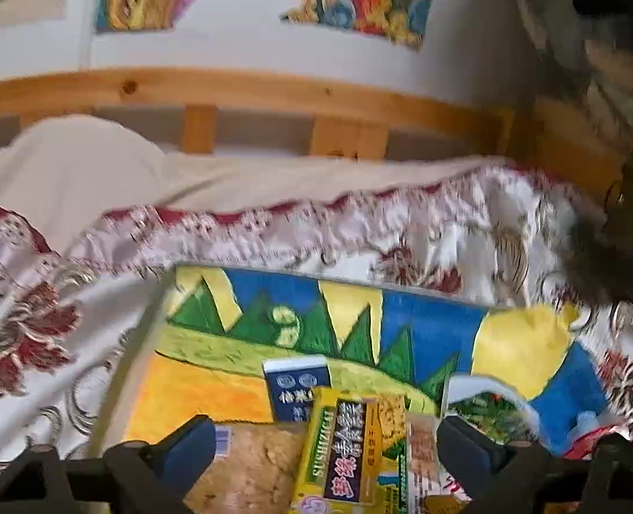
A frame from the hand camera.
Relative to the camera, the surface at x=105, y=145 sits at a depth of 20 in.
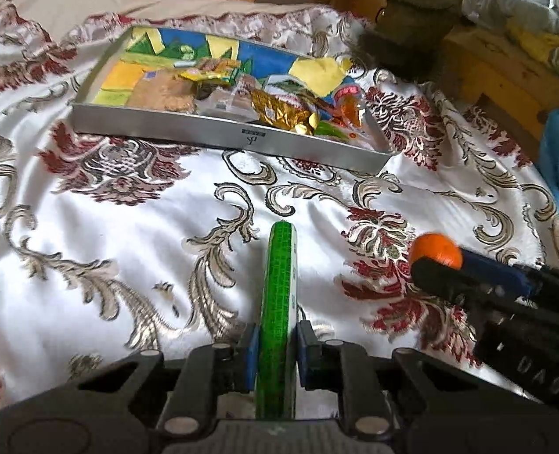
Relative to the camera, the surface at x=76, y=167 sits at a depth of 10 in.
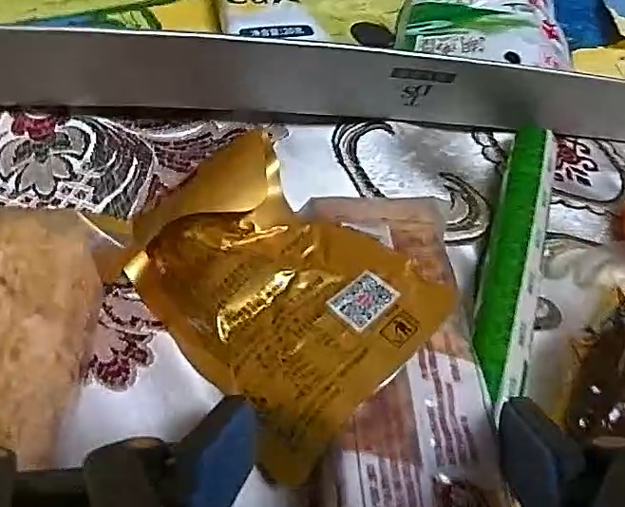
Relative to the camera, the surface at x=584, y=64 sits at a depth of 12 in.
